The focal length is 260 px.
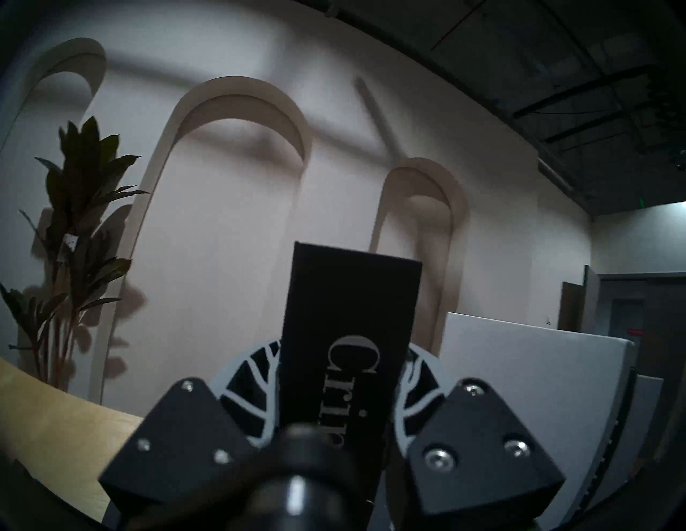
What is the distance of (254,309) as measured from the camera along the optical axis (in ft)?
4.992

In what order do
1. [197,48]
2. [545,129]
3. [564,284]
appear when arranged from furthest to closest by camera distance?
[545,129] → [564,284] → [197,48]

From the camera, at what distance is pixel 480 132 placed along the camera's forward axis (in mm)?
2033

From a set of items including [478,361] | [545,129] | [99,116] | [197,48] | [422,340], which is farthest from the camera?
[545,129]

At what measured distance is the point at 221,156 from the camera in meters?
1.506

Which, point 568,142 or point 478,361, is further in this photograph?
point 568,142

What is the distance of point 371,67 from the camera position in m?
1.692

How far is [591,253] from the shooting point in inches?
120.55

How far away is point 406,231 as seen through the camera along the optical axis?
6.352 feet

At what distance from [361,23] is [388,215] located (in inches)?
57.30

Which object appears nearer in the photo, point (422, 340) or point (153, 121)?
point (153, 121)

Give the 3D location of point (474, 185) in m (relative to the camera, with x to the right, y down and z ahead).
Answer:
(1.095, -0.614, 1.962)

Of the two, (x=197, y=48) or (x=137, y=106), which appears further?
(x=197, y=48)

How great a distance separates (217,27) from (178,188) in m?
1.048

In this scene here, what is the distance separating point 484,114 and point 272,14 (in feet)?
6.118

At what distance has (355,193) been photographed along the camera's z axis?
1590 mm

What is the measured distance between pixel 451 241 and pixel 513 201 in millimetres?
730

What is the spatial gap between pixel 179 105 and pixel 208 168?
1.253ft

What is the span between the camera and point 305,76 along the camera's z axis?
59.67 inches

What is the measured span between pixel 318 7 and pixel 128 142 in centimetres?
158.5

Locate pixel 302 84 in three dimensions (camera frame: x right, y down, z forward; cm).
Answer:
(-20.7, -110.5, 150.6)

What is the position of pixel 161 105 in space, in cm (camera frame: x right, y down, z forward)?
(-93.0, -84.6, 121.8)

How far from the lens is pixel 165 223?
4.545 ft
